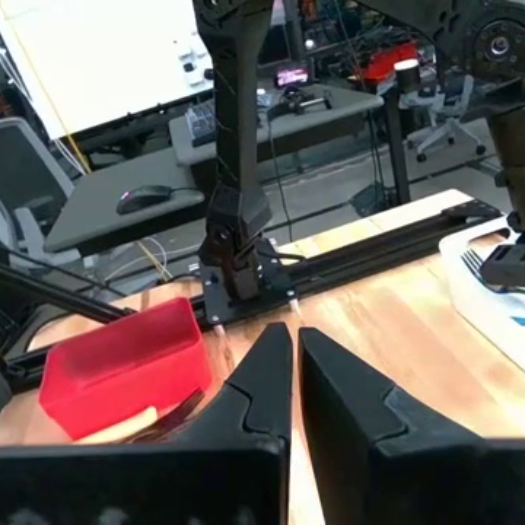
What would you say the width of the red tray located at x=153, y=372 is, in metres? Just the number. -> 0.184
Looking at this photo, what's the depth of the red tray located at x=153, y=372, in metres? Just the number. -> 0.508
